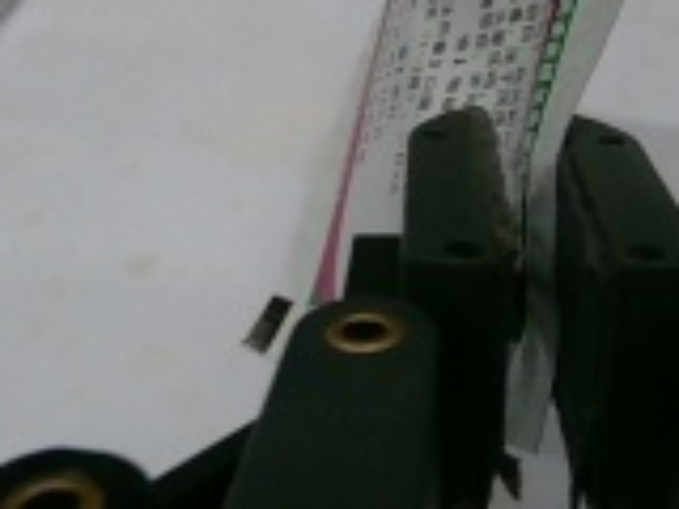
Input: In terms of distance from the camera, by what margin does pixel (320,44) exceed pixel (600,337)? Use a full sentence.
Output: Relative to the camera, pixel (320,44) is deeper than pixel (600,337) by 12.8cm.
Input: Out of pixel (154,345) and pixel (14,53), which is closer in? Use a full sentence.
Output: Out of pixel (154,345) and pixel (14,53), closest to the camera is pixel (154,345).
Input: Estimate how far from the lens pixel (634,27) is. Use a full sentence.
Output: From where the picture was taken, pixel (634,27) is about 19.7cm away.
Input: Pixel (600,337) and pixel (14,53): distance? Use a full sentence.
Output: The vector from pixel (600,337) to pixel (14,53) has a length of 17.8cm.
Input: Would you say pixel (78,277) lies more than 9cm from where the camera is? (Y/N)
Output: Y
